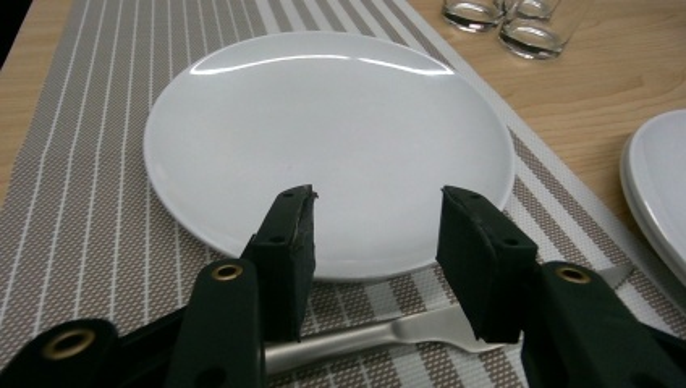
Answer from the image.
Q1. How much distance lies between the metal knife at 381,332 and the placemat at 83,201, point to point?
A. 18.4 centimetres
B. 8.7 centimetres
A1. A. 18.4 centimetres

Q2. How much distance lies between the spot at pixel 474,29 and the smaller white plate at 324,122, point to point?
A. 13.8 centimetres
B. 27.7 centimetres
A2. B. 27.7 centimetres

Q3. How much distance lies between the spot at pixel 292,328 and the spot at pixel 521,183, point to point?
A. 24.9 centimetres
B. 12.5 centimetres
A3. A. 24.9 centimetres

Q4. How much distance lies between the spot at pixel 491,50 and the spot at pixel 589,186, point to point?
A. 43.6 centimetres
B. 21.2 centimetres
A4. B. 21.2 centimetres

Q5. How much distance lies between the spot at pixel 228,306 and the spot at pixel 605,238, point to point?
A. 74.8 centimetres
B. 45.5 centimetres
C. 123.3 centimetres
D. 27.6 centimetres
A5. D. 27.6 centimetres

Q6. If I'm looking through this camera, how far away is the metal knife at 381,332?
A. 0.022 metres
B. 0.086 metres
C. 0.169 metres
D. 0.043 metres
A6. C. 0.169 metres

